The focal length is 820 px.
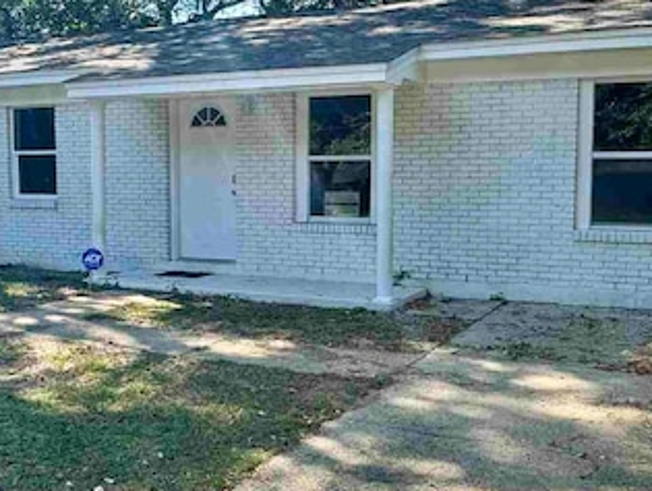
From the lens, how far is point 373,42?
9.41 metres

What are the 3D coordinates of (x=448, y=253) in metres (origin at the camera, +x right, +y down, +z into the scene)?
(1.36, 0.09, 9.15)

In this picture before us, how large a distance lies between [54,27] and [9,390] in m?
19.8

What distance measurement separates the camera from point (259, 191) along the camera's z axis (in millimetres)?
10147

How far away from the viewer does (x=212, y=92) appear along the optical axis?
908 cm

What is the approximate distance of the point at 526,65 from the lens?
845 cm

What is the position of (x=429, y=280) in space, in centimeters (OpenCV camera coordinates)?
(117, 40, 926)

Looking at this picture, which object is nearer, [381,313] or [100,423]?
[100,423]

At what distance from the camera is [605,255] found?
8.40m

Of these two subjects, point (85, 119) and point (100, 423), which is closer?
point (100, 423)

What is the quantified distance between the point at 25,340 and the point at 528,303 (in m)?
4.97

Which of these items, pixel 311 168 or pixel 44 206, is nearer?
pixel 311 168

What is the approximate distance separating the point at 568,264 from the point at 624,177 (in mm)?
1041

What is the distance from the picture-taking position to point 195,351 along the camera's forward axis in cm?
669

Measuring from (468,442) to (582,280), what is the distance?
449 cm

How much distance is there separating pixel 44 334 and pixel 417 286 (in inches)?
157

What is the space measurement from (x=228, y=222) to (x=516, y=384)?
5.85m

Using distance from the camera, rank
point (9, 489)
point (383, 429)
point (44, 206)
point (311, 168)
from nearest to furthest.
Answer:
point (9, 489) < point (383, 429) < point (311, 168) < point (44, 206)

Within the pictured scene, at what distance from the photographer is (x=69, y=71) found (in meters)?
11.1

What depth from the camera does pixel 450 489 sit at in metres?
3.84

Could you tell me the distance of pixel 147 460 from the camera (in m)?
4.24

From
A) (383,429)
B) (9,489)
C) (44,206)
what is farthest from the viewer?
(44,206)

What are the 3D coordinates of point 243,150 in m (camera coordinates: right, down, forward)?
(-1.02, -1.17, 10.21)
